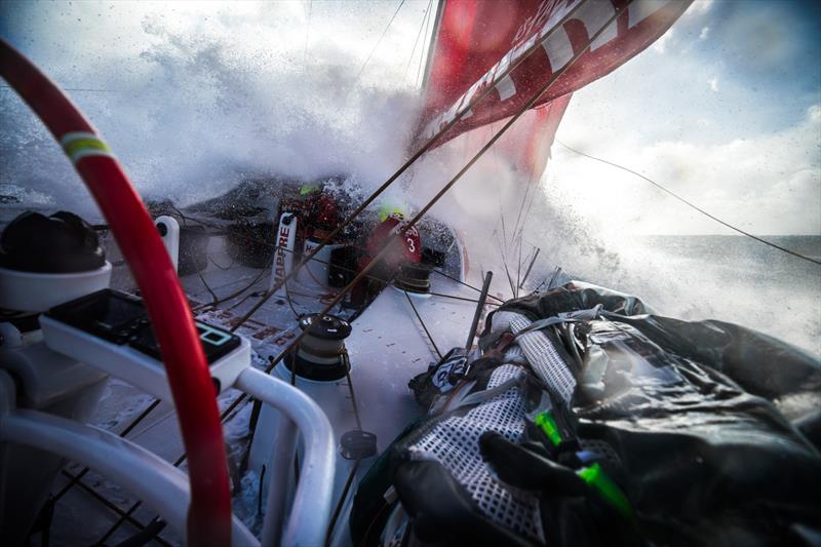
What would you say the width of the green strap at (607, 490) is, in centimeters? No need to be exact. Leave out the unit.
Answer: 4
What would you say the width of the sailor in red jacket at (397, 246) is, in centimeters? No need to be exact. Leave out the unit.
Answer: 59
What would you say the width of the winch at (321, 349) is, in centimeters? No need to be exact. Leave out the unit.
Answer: 24
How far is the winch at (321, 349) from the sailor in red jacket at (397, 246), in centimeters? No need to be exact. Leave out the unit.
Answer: 229
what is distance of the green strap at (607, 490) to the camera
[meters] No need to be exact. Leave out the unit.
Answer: 0.83
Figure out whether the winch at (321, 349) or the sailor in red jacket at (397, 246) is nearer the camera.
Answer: winch
